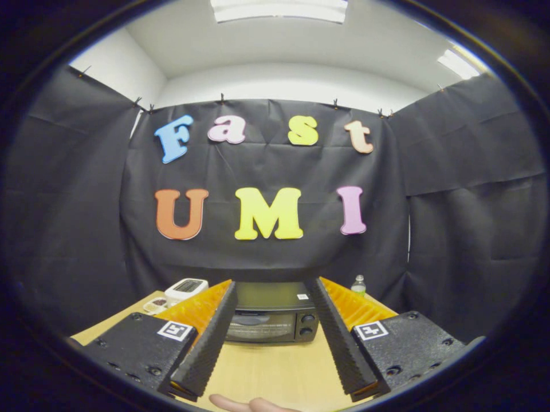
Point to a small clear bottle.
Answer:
(358, 284)

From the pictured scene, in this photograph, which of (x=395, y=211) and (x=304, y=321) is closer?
(x=304, y=321)

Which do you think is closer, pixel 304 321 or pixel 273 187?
pixel 304 321

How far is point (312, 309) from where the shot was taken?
411 mm

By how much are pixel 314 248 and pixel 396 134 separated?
1.22 m

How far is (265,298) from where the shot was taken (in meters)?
0.49

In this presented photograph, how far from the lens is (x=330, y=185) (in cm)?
107.3

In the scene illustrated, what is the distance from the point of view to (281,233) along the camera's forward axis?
95.6 cm

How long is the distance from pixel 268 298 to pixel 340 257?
591mm

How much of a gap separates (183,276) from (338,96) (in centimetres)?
193.4

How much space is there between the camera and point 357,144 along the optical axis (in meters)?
1.18

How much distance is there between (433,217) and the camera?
793mm

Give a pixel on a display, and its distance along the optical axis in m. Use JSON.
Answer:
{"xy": [185, 288], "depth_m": 0.580}

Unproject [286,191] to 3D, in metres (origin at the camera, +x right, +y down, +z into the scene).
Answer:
(0.065, -0.090, 1.045)

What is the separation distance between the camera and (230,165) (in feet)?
3.49

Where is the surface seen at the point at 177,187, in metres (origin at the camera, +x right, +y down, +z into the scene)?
(-0.565, -0.125, 0.989)

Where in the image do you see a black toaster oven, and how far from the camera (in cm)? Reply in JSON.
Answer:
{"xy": [272, 313], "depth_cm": 41.0}

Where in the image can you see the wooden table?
(272, 366)

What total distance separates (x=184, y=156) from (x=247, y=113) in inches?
22.60

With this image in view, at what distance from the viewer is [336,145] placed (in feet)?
3.82

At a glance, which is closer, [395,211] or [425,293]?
[425,293]
